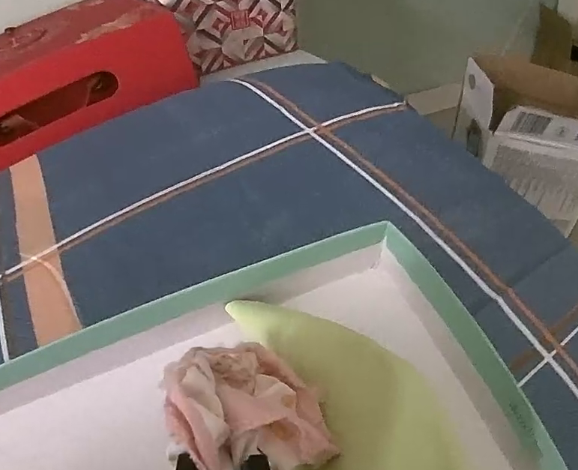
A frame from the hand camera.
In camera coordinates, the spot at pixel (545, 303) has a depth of 0.22m.
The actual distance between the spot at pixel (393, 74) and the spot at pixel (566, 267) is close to 0.93m.
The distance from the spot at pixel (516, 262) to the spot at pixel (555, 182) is 0.41m.
